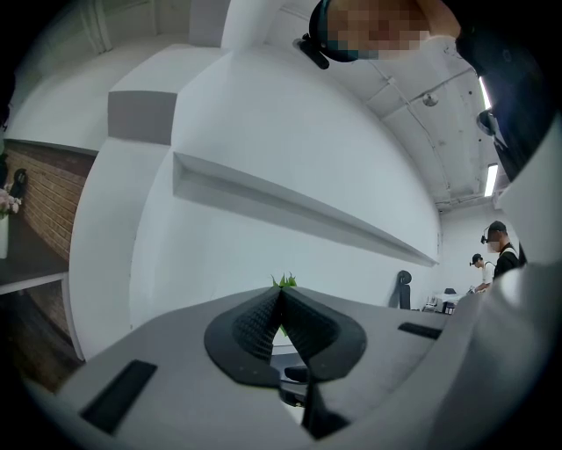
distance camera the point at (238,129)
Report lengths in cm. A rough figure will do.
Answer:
52 cm
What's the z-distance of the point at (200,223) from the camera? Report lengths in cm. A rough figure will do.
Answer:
58 cm
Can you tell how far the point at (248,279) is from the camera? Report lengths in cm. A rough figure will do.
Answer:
63 cm
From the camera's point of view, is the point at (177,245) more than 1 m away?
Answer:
no
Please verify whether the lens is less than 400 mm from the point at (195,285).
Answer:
no
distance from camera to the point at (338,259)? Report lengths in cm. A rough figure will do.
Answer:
85 cm
